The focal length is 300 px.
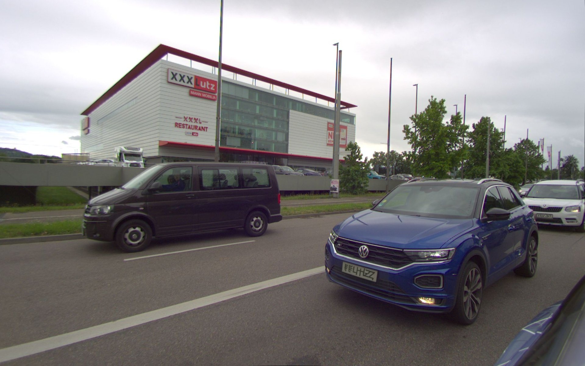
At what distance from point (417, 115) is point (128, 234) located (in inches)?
1345

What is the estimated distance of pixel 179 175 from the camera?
7.33m

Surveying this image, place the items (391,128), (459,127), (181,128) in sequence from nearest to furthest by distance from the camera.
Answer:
(391,128), (459,127), (181,128)

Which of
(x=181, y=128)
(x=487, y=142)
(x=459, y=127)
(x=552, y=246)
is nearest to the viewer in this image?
(x=552, y=246)

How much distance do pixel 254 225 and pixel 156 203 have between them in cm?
259

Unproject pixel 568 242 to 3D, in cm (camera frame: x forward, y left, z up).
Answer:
(763, -706, -153)

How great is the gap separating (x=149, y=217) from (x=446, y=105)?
3500cm

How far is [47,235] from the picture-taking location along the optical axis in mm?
7389

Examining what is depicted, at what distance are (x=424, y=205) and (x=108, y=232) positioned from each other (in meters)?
6.11

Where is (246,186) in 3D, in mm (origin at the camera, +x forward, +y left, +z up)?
(7849, 1094, -176)

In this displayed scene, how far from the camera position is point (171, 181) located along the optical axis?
7.92m

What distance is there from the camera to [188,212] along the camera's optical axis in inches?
276

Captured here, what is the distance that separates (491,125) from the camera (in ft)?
134

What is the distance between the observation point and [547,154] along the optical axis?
67778 mm

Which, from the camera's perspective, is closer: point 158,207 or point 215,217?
point 158,207

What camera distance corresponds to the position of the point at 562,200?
956 centimetres

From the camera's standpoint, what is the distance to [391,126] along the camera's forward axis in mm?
25704

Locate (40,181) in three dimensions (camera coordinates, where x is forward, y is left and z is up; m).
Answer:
(17.98, 14.72, -0.11)

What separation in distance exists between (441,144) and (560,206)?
2771 centimetres

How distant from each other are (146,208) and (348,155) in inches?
778

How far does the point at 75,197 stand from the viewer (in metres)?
31.8

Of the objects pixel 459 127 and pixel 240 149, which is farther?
pixel 240 149

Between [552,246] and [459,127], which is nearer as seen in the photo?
[552,246]
